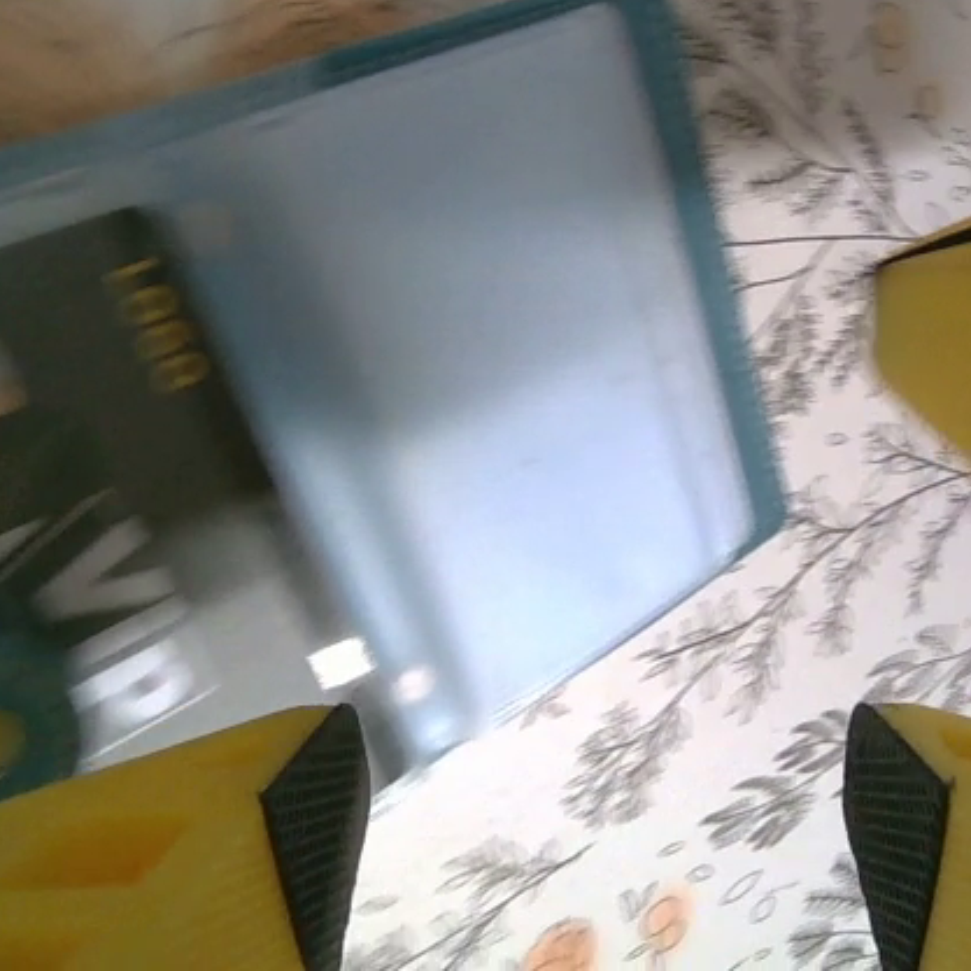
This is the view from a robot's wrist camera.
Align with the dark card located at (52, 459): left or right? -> Left.
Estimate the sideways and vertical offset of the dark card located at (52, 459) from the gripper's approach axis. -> Left 2.4 in and up 0.9 in.
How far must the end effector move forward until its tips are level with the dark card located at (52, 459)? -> Approx. 0.7 in.
